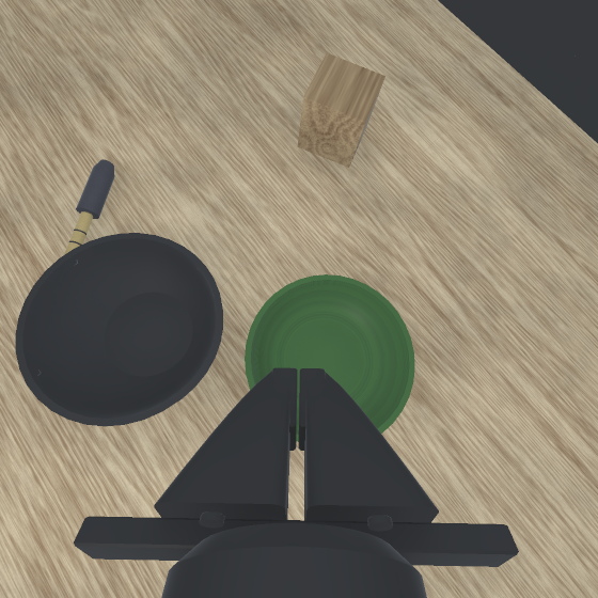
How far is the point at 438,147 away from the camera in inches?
9.09

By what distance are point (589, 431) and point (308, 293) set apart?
187mm

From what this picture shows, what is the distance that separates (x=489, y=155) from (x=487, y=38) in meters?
2.024

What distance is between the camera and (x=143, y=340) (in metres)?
0.170

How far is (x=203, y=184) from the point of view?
204 millimetres

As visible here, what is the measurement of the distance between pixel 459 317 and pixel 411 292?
34 mm

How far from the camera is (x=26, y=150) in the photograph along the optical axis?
0.654ft

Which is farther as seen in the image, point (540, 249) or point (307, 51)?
point (307, 51)

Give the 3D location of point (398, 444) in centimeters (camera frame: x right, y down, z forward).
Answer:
(5.5, 8.1, 17.1)

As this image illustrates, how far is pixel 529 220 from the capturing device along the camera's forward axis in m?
0.220

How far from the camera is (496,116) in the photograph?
0.245 metres

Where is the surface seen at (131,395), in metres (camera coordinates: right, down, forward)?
(-0.084, 0.048, 0.154)

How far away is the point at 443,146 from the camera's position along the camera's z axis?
0.232m

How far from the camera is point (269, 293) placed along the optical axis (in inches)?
7.40

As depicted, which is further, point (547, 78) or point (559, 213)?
point (547, 78)

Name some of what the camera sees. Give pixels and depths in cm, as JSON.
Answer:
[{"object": "plug", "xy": [92, 201], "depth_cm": 18.2}, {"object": "block", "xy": [337, 109], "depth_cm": 18.1}, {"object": "bowl", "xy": [336, 342], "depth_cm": 17.9}]

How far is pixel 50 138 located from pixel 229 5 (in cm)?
17.7

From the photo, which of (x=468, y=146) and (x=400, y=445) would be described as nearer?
(x=400, y=445)
